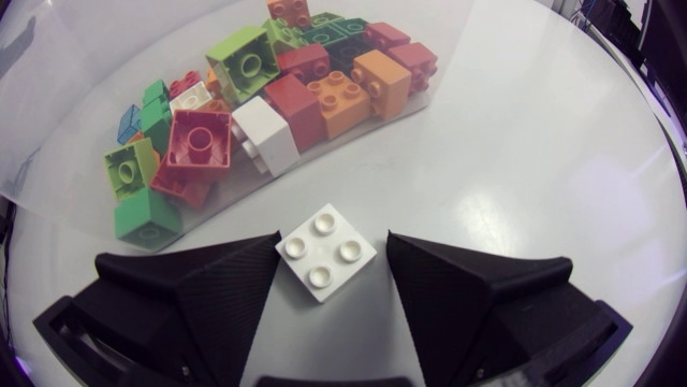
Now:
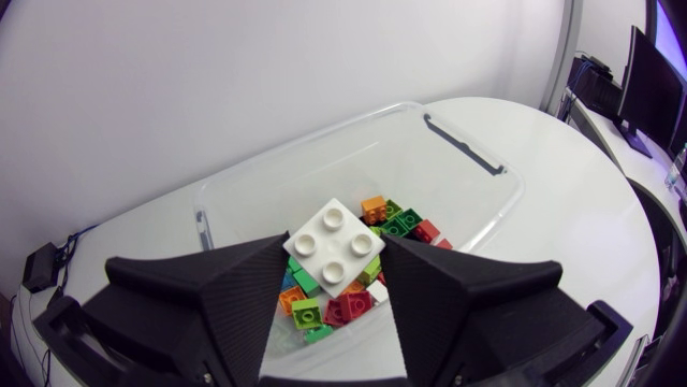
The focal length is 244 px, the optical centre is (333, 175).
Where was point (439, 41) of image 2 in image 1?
out of view
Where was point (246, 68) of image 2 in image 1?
out of view
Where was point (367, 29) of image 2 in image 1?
out of view
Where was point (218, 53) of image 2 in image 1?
out of view
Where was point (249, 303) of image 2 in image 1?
on the gripper
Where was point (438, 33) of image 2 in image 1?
out of view
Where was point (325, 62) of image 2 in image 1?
out of view
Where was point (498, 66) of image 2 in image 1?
out of view
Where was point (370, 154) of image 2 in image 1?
out of view
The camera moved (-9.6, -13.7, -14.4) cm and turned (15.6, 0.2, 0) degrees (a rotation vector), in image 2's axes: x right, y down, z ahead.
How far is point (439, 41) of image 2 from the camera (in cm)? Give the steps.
Match in image 1: out of view, so can't triangulate
Depth by eye ≈ 53.3 cm
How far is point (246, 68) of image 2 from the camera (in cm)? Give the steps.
Match in image 1: out of view, so can't triangulate
Depth by eye ≈ 39.7 cm
